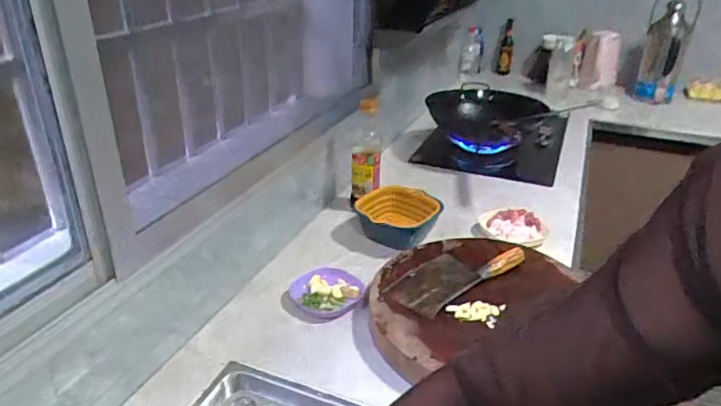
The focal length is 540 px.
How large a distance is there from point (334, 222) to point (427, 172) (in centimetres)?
42.1

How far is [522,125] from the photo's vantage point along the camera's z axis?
1.52 m

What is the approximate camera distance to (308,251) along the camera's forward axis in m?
1.20

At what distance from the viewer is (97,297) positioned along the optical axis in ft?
2.44

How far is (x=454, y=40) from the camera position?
2414 mm

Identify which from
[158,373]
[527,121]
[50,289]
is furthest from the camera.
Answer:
[527,121]

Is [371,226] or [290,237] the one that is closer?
[371,226]

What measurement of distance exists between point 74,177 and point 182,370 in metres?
0.36

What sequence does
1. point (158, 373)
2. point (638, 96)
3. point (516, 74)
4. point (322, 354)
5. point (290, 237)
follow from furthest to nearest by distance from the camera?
point (516, 74) → point (638, 96) → point (290, 237) → point (322, 354) → point (158, 373)

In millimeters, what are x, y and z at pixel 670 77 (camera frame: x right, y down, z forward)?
(1288, -520, 2242)

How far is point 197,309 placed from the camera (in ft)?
3.22

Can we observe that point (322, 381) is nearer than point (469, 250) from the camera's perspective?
Yes

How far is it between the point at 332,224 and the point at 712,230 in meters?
1.07

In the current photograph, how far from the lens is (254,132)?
1.40m

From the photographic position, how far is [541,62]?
2404mm

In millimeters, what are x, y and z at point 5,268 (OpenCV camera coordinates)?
(-568, 105, 862)

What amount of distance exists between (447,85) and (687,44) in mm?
1040

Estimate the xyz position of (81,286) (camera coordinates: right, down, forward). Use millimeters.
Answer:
(-369, 110, 714)

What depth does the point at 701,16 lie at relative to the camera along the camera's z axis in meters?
2.14

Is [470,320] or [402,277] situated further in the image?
[402,277]

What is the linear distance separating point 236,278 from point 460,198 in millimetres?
713

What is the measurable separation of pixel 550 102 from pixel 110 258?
2.13 meters

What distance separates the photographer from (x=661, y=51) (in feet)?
7.11
